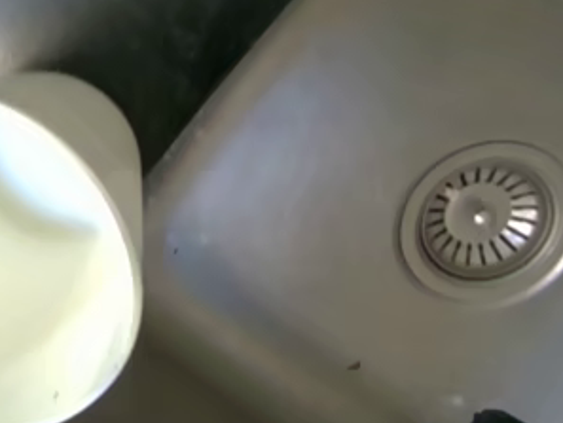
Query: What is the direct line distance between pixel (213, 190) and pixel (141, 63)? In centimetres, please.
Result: 5.5 centimetres
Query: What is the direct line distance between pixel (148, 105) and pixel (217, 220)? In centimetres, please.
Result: 5.4 centimetres
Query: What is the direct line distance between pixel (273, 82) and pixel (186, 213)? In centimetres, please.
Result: 6.0 centimetres
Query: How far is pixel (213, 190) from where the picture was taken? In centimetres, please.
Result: 23.8 centimetres
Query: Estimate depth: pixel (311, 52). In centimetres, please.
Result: 22.2 centimetres
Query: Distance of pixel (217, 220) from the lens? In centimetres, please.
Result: 24.3 centimetres
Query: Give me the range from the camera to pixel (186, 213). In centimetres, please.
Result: 24.0 centimetres
